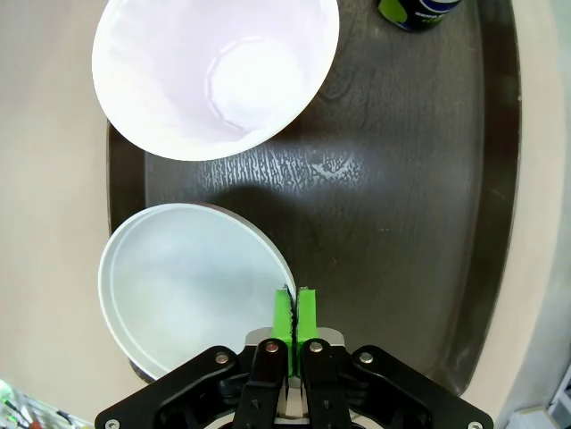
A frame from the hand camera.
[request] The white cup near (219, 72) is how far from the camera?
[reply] Roughly 0.204 m.
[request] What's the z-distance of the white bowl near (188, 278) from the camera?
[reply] Looks like 0.175 m.
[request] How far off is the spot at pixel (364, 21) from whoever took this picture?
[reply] Around 0.190 m.
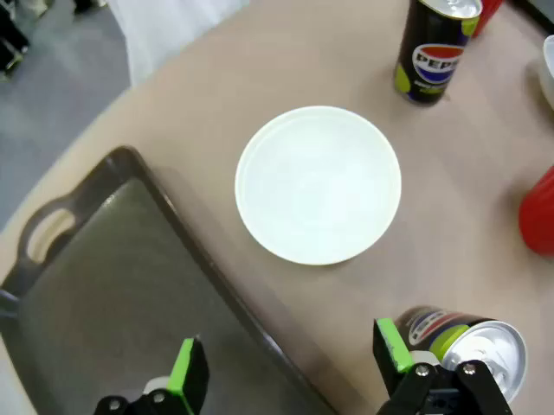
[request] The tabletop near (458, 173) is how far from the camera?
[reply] Roughly 0.238 m.
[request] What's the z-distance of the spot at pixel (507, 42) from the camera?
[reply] Looks like 0.258 m.
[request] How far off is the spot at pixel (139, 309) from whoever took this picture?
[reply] Around 0.252 m.
